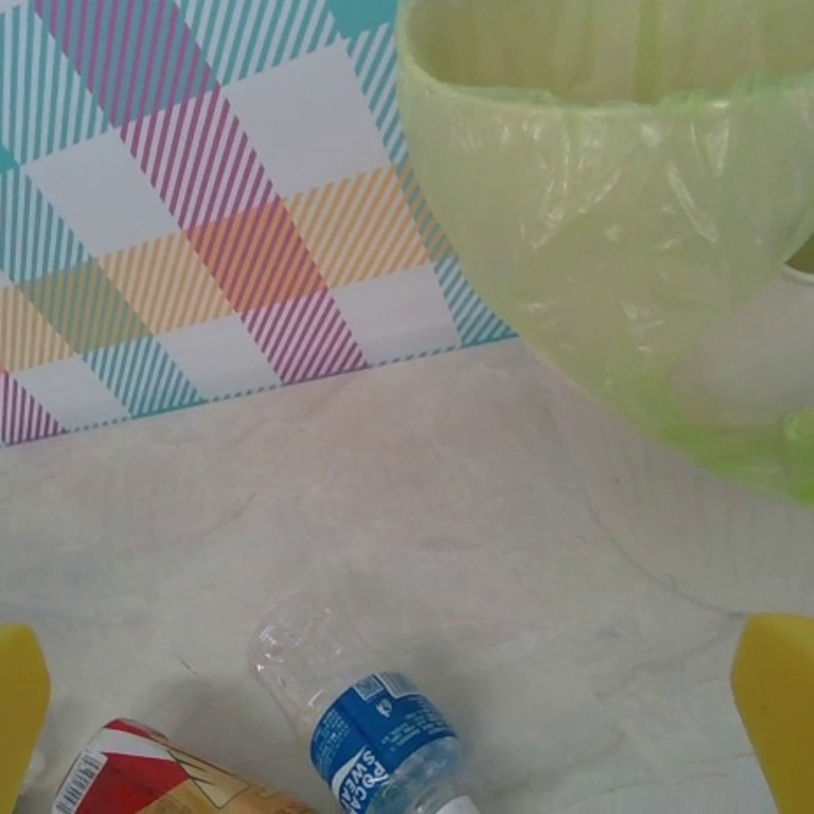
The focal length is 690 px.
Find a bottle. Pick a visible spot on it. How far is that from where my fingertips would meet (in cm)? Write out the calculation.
Where the fingertips would meet: at (386, 655), depth ≈ 9.3 cm
Bottle: at (385, 748), depth ≈ 31.9 cm
Forward = object depth - fingertip depth = 31.9 - 9.3 = 22.6 cm
Right of the fingertips ≈ 0.4 cm
Down from the fingertips ≈ 12.9 cm
Distance = √(forward² + right² + down²) = √(22.6² + 0.4² + 12.9²) = 26.0 cm
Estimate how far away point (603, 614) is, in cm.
38.5
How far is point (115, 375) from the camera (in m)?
0.665
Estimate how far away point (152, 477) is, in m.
0.612
